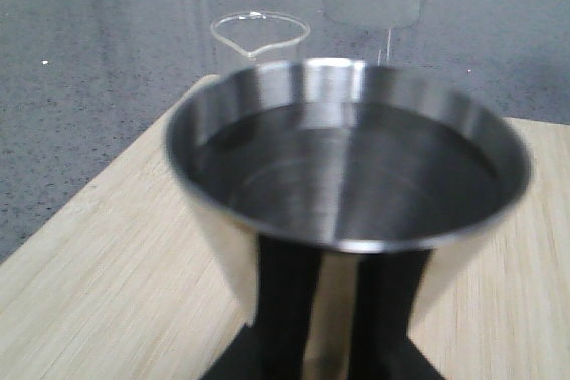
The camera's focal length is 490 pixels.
Query: In which direction and by how much should the end effector translate sideways to align with the jigger near (345, 182)? Say it as you would aloud.
Result: Four millimetres to the right
Query: Estimate the distance between the camera and the jigger near (345, 182). Say it as you would aloud.
Result: Ninety-one millimetres
